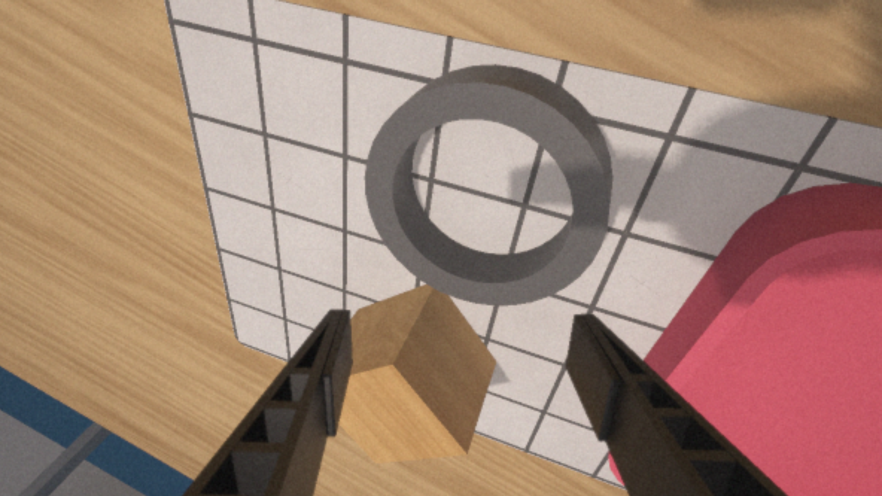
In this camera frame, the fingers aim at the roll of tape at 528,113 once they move up.
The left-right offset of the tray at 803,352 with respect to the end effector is 156mm right.
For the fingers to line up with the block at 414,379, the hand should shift 13mm left.
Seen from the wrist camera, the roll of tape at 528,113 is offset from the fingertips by 28mm right.
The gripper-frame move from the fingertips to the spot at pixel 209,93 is 116mm left, 44mm up and 158mm forward.
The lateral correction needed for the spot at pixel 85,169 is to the left.
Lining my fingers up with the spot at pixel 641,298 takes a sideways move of 92mm right.
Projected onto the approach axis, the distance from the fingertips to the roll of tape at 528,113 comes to 79mm.
